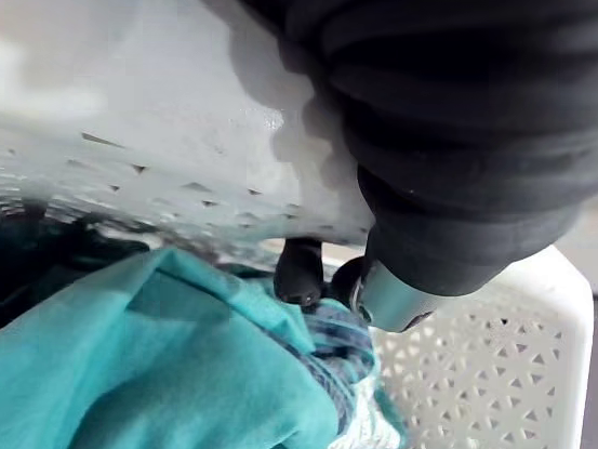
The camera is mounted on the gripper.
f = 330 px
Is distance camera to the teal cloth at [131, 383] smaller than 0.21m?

yes

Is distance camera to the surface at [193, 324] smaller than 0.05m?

no

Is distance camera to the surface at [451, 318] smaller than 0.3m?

yes

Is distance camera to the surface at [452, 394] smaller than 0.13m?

no

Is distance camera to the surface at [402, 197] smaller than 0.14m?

yes

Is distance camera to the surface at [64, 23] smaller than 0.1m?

yes

